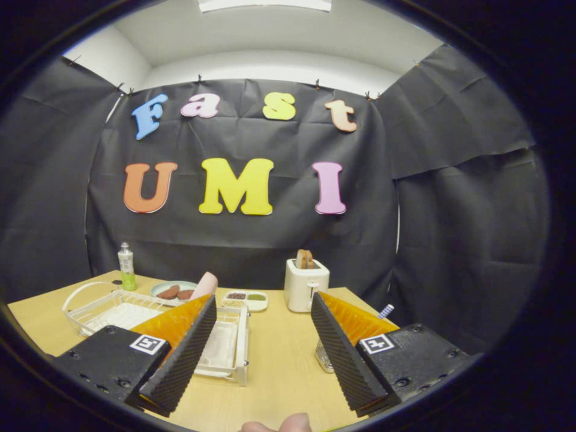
At what distance from the camera does the spot at column 341, row 222 appear? I need it in millimetres.
962 mm.
dist the dish rack at pixel column 116, row 309 to the bench at pixel column 272, row 360? I need it in millimetres.
467 mm.
camera distance: the bench at pixel column 272, row 360 less than the spot at column 222, row 285?
Yes.
